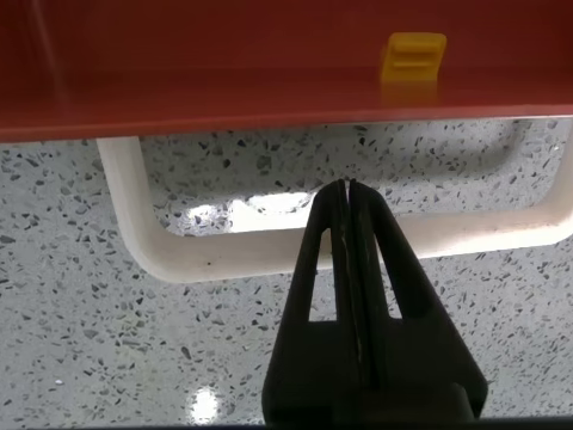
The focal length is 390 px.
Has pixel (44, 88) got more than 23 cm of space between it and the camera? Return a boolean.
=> False
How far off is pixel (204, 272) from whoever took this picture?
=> 12.6 cm
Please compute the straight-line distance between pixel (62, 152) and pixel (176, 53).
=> 5.0 cm
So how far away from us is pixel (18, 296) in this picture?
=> 14.9 cm
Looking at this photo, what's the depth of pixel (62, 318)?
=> 15.5 cm
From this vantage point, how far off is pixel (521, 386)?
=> 21.9 cm
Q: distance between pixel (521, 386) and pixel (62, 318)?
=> 24.3 cm
